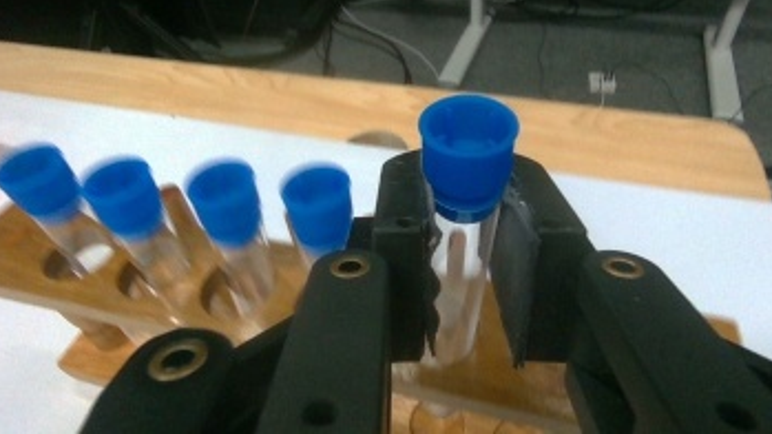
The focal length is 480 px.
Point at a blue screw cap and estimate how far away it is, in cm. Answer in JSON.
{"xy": [32, 173], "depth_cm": 12.8}
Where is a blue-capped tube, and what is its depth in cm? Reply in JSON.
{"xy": [467, 127], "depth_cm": 7.3}
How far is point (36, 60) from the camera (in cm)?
48.6
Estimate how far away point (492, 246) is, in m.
0.087
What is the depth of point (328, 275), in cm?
6.7
